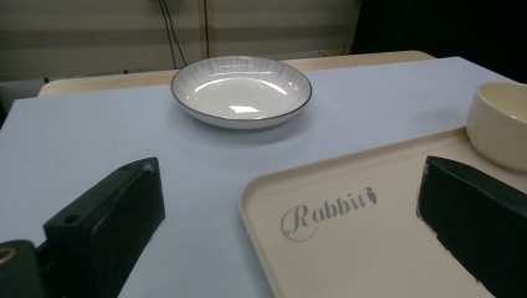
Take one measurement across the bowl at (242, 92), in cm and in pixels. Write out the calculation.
Actual size: about 17.6 cm
Opposite edges: (173, 92), (311, 92)
Size in pixels = 311 - 173 = 138 px
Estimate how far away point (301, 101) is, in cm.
34.7
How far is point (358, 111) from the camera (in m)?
0.38
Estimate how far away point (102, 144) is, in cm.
29.0
